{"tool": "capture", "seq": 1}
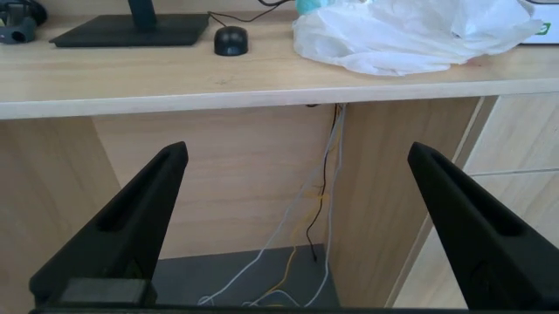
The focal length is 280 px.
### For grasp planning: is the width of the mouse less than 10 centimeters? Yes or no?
Yes.

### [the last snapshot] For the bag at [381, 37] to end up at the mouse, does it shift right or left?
Left.

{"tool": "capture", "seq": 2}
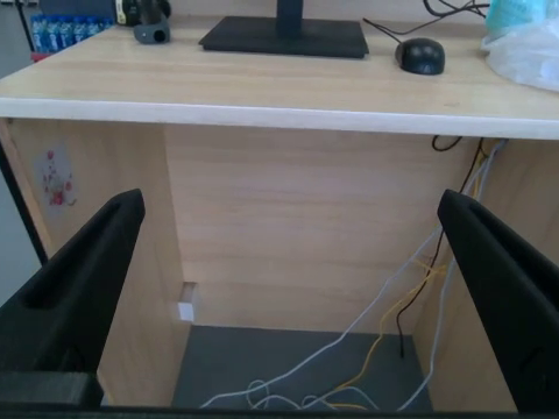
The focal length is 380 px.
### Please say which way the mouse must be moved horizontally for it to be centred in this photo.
Left.

